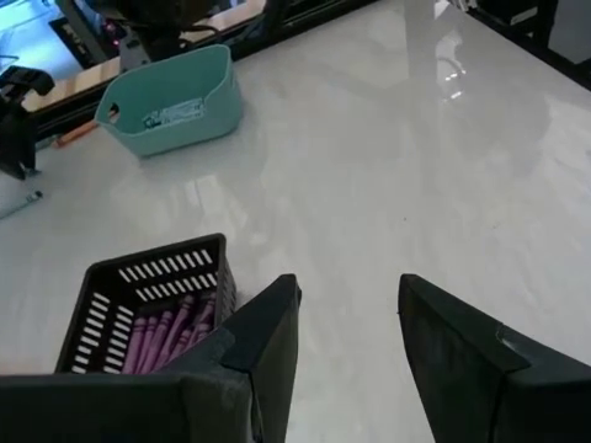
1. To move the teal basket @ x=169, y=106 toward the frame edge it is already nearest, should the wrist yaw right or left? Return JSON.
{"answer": "right"}
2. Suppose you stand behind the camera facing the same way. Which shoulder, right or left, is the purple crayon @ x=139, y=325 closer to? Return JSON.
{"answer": "left"}
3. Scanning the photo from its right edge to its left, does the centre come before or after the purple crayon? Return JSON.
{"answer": "before"}
